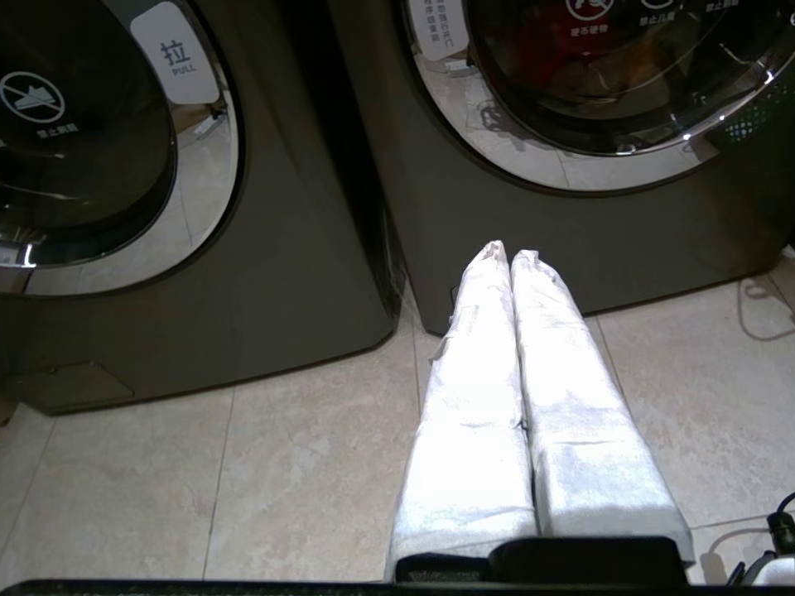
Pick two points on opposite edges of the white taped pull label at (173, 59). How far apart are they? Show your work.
Physical span ≈ 5.7 cm
Endpoints: (154, 70), (201, 44)
Span in pixels = √((201 − 154)² + (70 − 44)²) = 54 px
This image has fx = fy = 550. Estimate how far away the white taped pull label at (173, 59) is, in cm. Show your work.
Distance from the camera = focal length × physical span ÷ span in pixels = 550 × 5.7 ÷ 54 = 58.1 cm
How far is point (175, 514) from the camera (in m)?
0.893
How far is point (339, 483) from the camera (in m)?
0.880
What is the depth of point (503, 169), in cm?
71.3
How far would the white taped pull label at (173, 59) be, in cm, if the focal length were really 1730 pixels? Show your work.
Distance from the camera = focal length × physical span ÷ span in pixels = 1730 × 5.7 ÷ 54 = 182.6 cm
